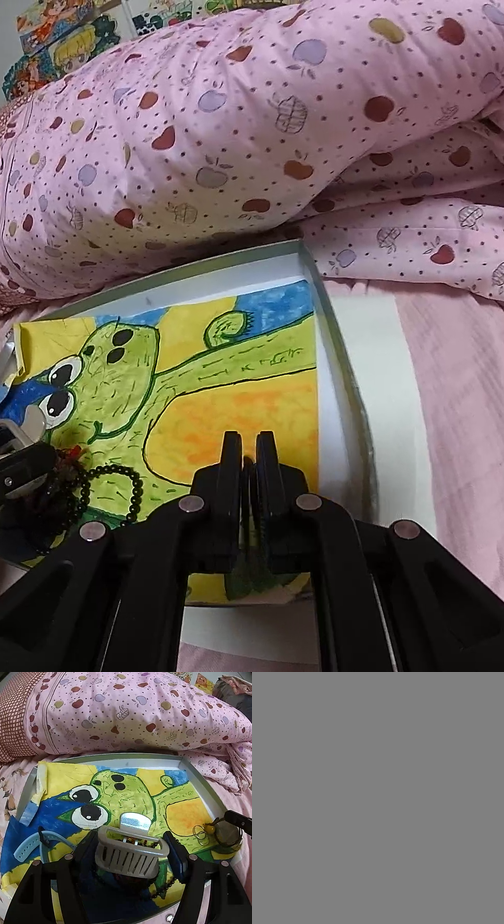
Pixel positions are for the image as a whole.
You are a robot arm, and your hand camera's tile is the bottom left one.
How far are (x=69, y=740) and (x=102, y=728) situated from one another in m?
0.072

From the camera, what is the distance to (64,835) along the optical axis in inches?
5.54

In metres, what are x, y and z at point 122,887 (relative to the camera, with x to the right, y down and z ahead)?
(-0.006, 0.102, 0.108)

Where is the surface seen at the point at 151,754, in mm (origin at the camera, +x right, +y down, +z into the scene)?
(55, -97, 248)

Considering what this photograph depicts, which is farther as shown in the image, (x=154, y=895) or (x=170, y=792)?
(x=170, y=792)

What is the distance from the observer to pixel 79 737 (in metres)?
0.199

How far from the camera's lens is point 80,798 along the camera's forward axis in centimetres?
18.4

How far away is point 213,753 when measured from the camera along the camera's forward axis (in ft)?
0.936

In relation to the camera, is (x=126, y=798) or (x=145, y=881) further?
(x=126, y=798)

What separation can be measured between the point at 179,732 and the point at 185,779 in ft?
0.399

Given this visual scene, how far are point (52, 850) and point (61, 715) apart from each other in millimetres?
216

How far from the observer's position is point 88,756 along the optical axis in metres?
0.210

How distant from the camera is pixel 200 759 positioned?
0.288 metres

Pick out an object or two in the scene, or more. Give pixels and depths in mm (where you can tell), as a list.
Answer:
- yellow bead (210, 828): 168 mm
- shallow silver tray (192, 773): 254 mm
- light blue watch strap (30, 844)
- dark translucent bangle (228, 838)
- rolled pink apple-print quilt (129, 710): 158 mm
- frog painting (129, 792): 208 mm

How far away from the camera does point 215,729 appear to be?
167 millimetres

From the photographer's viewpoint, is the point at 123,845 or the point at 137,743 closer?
the point at 123,845

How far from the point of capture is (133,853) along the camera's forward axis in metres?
0.088

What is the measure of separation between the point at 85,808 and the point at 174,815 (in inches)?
5.76
